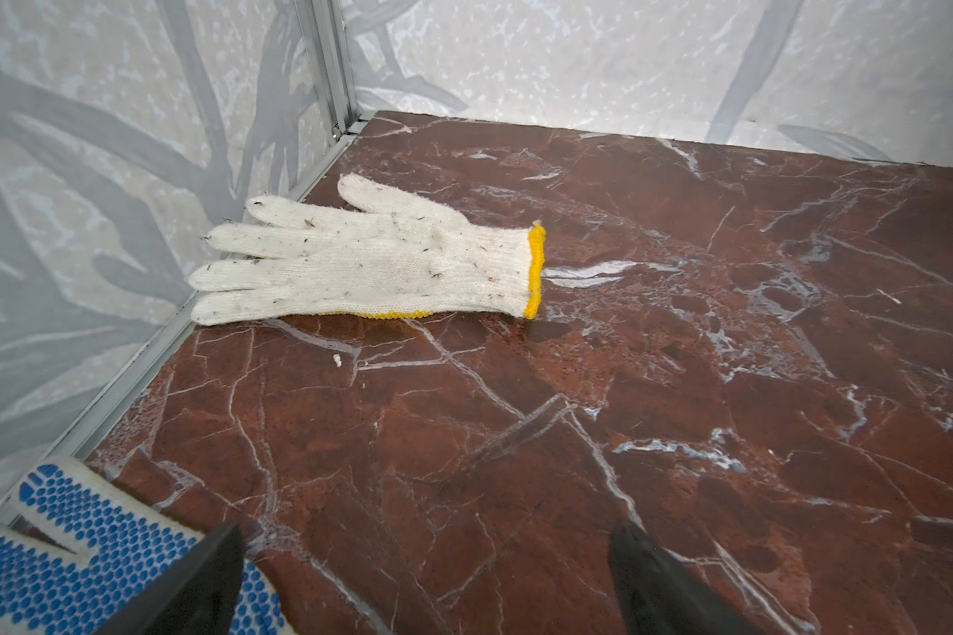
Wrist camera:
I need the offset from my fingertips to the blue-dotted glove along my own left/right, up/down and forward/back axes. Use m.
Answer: left: 0.156 metres, down: 0.064 metres, forward: 0.026 metres
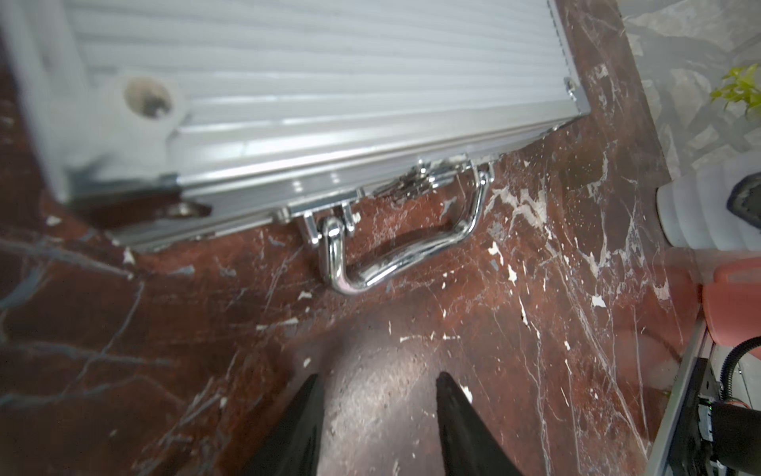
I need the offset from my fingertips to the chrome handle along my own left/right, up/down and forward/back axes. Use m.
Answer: right: 0.012 metres, up: 0.019 metres, forward: 0.051 metres
